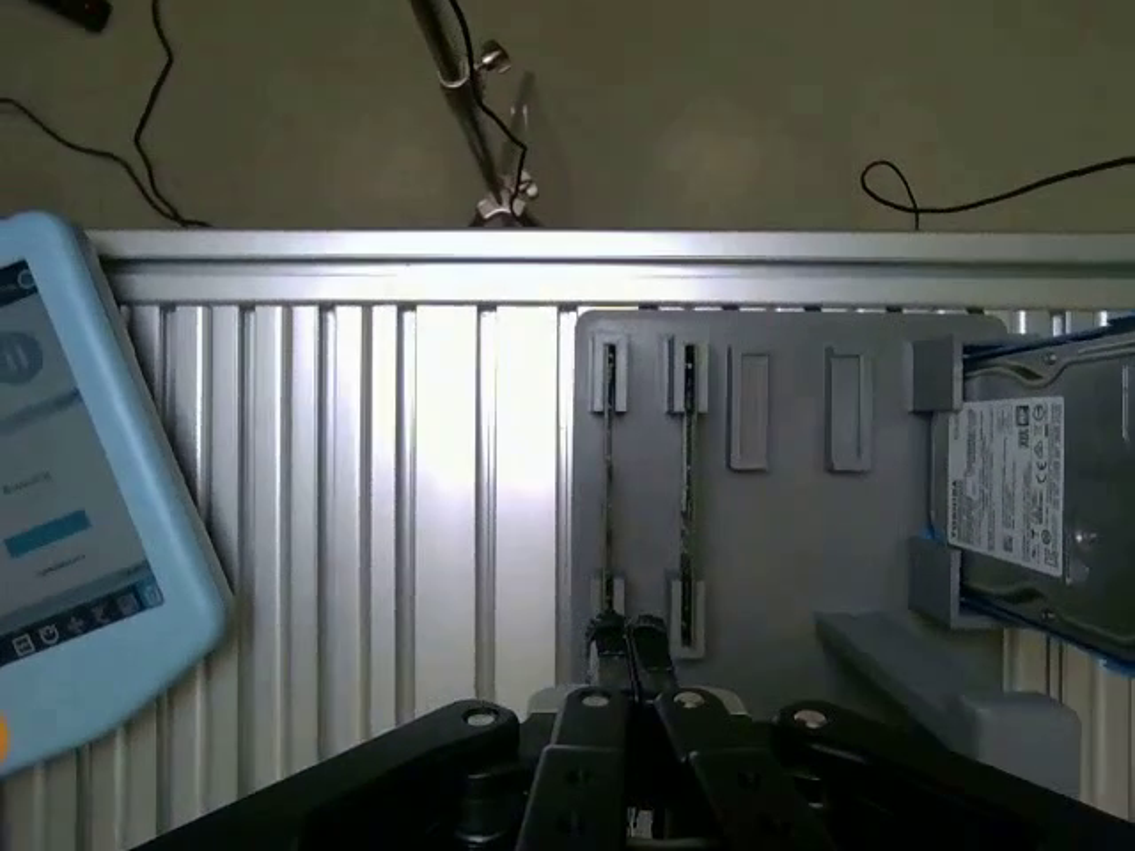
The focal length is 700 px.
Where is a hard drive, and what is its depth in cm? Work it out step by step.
Location: (1034, 460)
Opposite edges: (1033, 343), (1033, 624)
Size in the image = 624 - 343 = 281 px
Actual size ≈ 10.3 cm
Depth = focal length × actual size / size in the image = 700 × 10.3 / 281 = 25.7 cm
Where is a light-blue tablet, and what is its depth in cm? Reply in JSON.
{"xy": [112, 580], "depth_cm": 30.6}
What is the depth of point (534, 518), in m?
0.341
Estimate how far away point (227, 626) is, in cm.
31.4
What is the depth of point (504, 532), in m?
0.341
